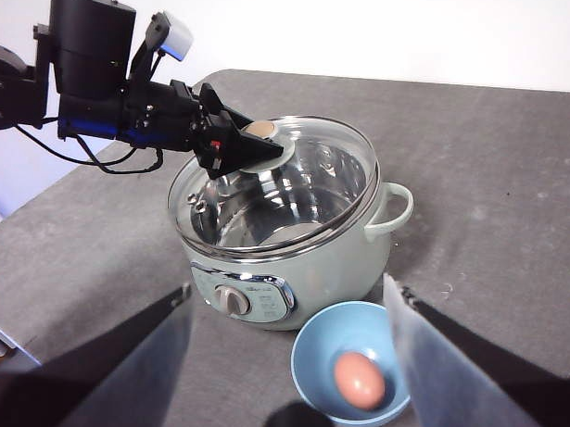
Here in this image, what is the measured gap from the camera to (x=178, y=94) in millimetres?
387

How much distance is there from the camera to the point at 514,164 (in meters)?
0.602

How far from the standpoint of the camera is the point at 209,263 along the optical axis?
1.343 feet

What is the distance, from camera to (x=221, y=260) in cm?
39.9

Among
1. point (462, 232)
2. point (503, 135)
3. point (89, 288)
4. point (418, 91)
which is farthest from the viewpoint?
point (418, 91)

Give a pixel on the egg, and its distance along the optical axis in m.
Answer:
[359, 379], 0.386 m

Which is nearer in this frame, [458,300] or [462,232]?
[458,300]

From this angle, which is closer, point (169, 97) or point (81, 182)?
point (169, 97)

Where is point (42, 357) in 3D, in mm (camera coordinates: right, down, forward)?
(-302, 180, 527)

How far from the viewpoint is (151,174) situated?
0.797m

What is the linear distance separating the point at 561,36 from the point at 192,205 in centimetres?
63.0

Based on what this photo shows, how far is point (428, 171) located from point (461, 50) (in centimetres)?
28.2

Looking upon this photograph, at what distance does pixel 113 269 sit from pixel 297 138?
1.105 ft

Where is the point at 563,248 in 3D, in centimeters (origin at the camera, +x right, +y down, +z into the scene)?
(32.3, 4.1, 47.9)

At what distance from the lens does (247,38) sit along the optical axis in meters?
1.014

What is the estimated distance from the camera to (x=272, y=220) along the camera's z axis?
558 mm

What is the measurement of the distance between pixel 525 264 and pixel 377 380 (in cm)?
23.3

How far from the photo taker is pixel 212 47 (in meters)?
1.094
